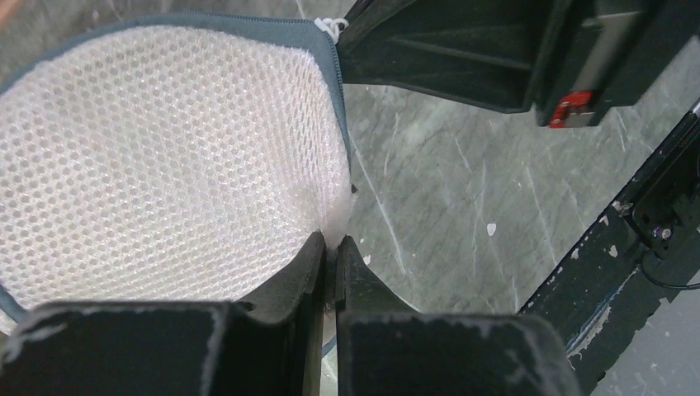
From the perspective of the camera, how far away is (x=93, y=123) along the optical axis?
0.447ft

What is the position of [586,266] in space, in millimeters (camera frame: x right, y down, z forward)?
(211, 59, 313)

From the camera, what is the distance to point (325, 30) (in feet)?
0.426

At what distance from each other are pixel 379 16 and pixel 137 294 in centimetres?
14.2

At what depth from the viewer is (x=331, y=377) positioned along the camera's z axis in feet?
0.875

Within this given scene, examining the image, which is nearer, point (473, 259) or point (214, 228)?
point (214, 228)

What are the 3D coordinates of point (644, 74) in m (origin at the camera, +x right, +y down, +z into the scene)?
(0.076, -0.032, 0.091)

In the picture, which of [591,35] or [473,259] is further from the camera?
[473,259]

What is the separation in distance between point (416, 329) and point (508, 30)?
0.107 meters

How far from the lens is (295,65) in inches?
5.14

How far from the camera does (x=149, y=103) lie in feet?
0.450

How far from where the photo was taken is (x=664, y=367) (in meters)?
0.343

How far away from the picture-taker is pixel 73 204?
138 mm

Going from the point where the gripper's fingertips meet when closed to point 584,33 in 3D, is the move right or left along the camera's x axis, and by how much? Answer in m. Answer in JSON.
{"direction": "right", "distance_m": 0.061}

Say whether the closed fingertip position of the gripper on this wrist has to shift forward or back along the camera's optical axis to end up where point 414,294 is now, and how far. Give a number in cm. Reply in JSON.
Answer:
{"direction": "forward", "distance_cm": 12.7}

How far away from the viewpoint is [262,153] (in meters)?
0.140

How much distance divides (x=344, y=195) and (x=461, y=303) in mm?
203

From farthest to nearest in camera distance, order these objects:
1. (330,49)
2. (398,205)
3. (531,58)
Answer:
(398,205), (330,49), (531,58)

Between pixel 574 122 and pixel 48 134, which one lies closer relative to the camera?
pixel 574 122

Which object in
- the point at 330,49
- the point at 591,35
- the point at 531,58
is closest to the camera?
the point at 591,35

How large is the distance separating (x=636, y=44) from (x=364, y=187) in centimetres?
18.7

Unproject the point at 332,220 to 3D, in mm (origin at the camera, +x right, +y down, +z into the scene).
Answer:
(-6, 7, 129)

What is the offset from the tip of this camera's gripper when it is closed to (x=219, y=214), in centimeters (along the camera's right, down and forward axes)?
(-4.7, -1.2, -0.3)

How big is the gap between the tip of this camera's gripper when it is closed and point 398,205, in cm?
12.5

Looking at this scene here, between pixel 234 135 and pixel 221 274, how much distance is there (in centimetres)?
5.8

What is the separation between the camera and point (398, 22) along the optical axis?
0.376 ft

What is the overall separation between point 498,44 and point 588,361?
13.08 inches
